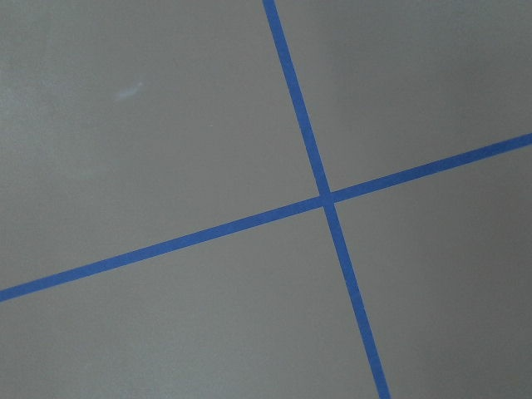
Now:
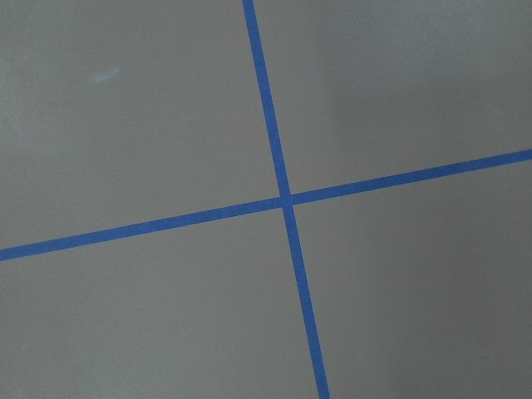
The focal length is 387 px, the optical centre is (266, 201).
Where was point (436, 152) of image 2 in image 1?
[482, 131]
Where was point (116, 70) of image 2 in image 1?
[141, 84]
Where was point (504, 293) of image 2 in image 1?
out of view
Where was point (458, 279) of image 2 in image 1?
[514, 263]
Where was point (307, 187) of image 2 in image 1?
[347, 183]
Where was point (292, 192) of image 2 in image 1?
[331, 190]
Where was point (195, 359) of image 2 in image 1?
[251, 364]
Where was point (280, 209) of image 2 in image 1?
[321, 209]
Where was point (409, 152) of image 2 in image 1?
[452, 135]
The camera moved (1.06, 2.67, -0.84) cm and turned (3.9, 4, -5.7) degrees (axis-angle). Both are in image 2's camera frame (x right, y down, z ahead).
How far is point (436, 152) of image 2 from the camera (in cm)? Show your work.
In image 1: (482, 131)
Lens distortion: small
With the camera's turn undone = (482, 131) rotated by (-3.9, -4, 5.7) degrees = (451, 179)
Shift in y = 179 - 152 = 27 px
Pixels from centre = 179 - 201 = -22 px
Depth = (focal length · move down - pixels from centre · move ahead) / shift = (387 · 2.67 - (-22) · (-0.84)) / 27 = (1033.29 - 18.48) / 27 = 1014.81 / 27 = 37.6 cm
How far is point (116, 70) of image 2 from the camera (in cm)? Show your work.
In image 1: (141, 84)
Lens distortion: small
With the camera's turn undone = (141, 84) rotated by (-3.9, -4, 5.7) degrees = (124, 97)
Shift in y = 97 - 70 = 27 px
Pixels from centre = 97 - 201 = -104 px
Depth = (focal length · move down - pixels from centre · move ahead) / shift = (387 · 2.67 - (-104) · (-0.84)) / 27 = (1033.29 - 87.36) / 27 = 945.93 / 27 = 35.0 cm
